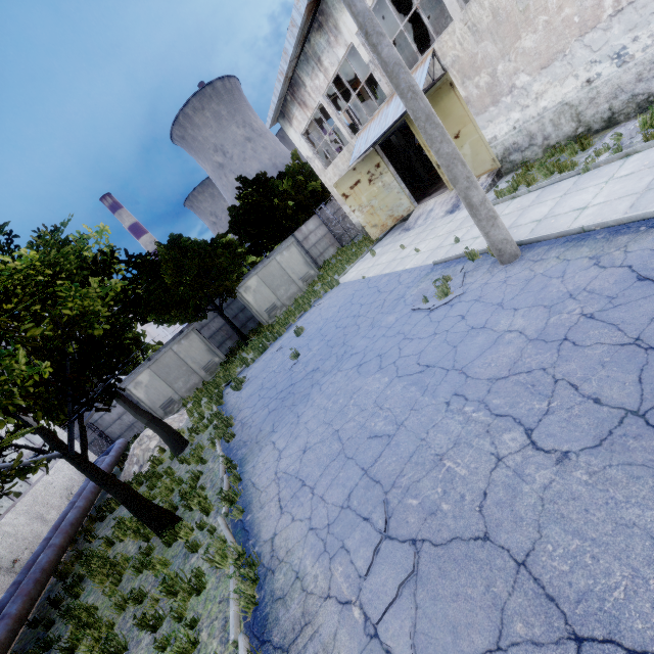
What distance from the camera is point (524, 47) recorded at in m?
9.80

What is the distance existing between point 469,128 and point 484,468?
13.4 meters

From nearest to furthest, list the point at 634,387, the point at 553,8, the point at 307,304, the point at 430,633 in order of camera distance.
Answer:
the point at 430,633
the point at 634,387
the point at 553,8
the point at 307,304

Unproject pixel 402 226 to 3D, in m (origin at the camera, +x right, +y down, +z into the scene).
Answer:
(4.37, -5.86, 19.05)

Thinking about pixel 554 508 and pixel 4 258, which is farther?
pixel 4 258

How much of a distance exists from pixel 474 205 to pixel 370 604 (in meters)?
7.18

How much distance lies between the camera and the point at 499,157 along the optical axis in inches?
502

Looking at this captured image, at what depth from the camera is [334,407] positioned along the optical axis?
25.4ft

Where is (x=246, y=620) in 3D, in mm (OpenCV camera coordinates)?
(-1123, 4113, 4578)

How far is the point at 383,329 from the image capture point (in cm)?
934

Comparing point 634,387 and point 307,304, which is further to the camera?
point 307,304

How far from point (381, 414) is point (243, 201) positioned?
2510 centimetres

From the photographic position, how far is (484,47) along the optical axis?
34.5ft

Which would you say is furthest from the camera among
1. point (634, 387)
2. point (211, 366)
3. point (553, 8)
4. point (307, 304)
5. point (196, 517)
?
point (211, 366)

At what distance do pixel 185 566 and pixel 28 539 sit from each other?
10.5 meters

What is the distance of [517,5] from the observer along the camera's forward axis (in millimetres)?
9258

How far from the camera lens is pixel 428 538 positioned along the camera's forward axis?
3.83 metres

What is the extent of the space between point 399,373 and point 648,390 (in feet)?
13.2

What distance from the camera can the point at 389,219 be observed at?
18547mm

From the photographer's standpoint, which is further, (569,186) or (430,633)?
(569,186)

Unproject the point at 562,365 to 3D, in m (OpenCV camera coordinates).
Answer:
(3.19, 0.52, 4.43)

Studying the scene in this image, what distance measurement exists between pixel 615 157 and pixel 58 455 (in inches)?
582

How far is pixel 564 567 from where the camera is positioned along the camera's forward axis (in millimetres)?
2834
